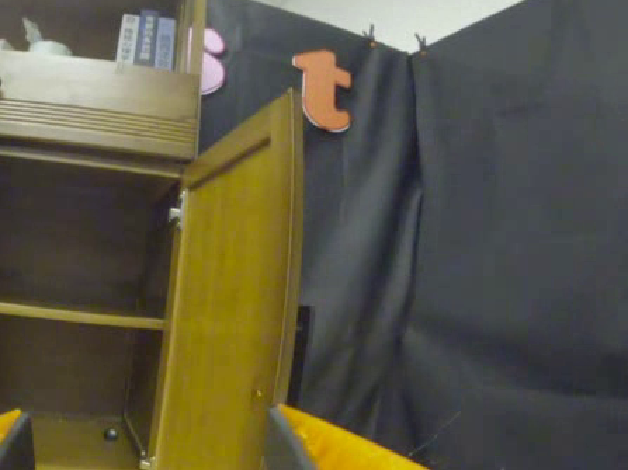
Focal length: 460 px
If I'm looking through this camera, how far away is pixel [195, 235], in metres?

0.492

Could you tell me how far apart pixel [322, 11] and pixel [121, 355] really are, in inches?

79.8

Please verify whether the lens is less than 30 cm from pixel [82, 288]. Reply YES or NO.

NO

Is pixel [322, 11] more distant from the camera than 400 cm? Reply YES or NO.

NO

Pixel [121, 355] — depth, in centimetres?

78.6

